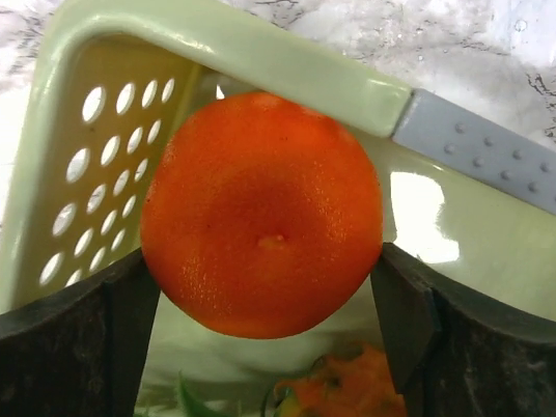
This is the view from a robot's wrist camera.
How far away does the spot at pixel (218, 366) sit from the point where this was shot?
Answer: 19.9 centimeters
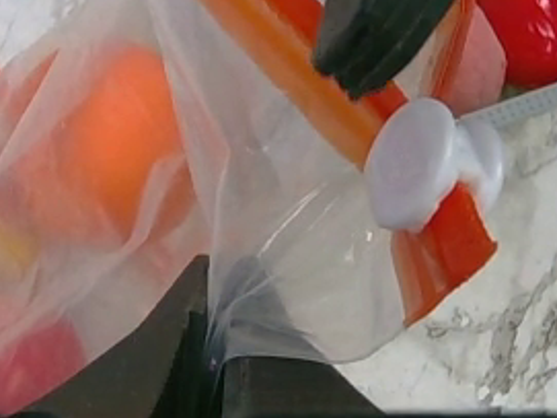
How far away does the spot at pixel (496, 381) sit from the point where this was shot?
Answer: 44.0 centimeters
